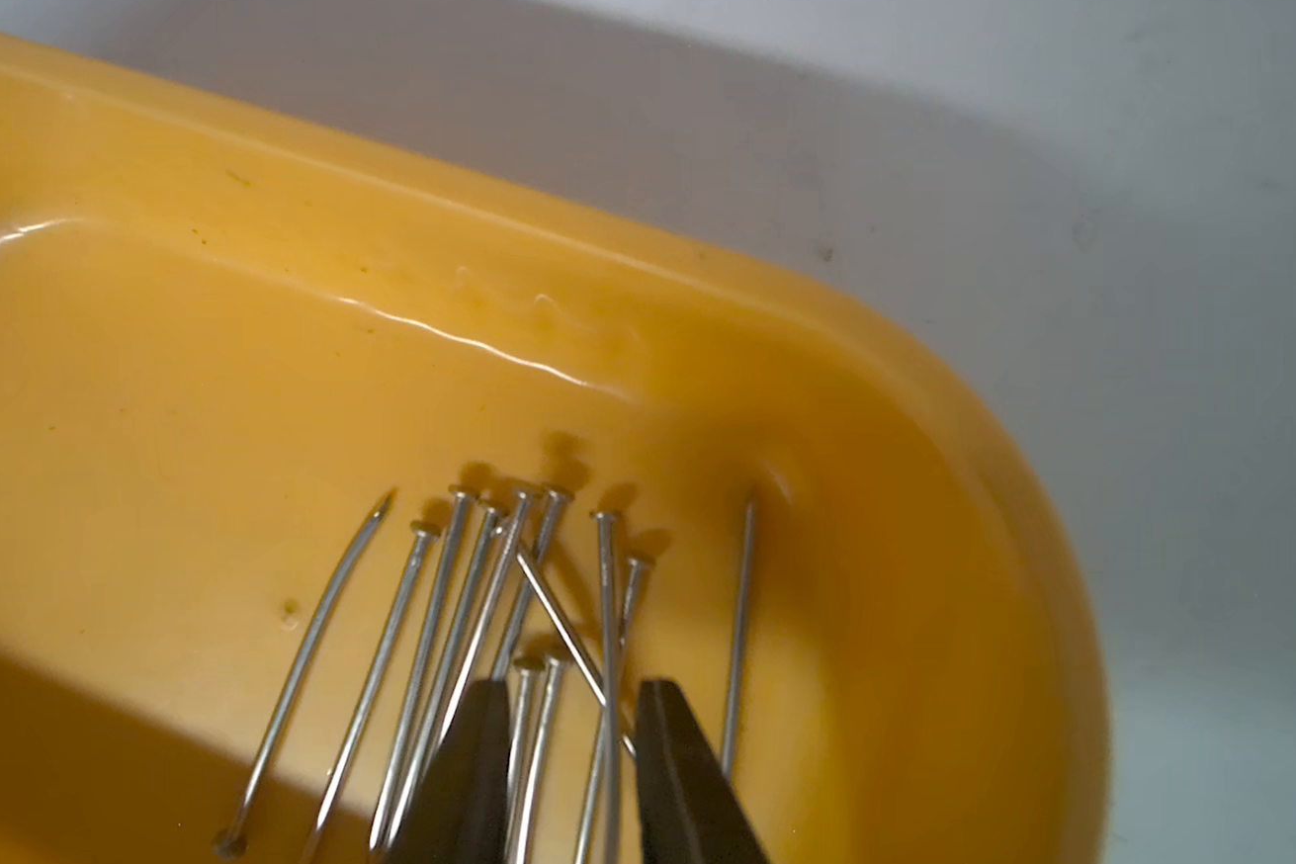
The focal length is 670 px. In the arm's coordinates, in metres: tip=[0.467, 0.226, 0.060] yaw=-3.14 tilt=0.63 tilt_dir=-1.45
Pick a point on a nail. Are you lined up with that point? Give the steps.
Nail: at (232, 841)
Going straight down, the gripper lands at: (589, 632)
Error right in the picture ~ -0.075 m
Error up in the picture ~ -0.041 m
Picture right, in the arm's axes = (cos(yaw), sin(yaw)) = (cos(-3.14), sin(-3.14)) = (-1.000, -0.002)
Picture up, in the arm's axes = (-sin(yaw), cos(yaw)) = (0.002, -1.000)
Move = error right * picture right + error up * picture up = -0.075 * (-1.000, -0.002) + (-0.041) * (0.002, -1.000) = (0.075, 0.041) m
New position = tip + move = (0.467, 0.226) + (0.075, 0.041) = (0.542, 0.267) m
Distance to move = sqrt(0.075**2 + 0.041**2) = 0.085 m
Lined up (within 0.02 m)? 0.085 >= 0.02, so no
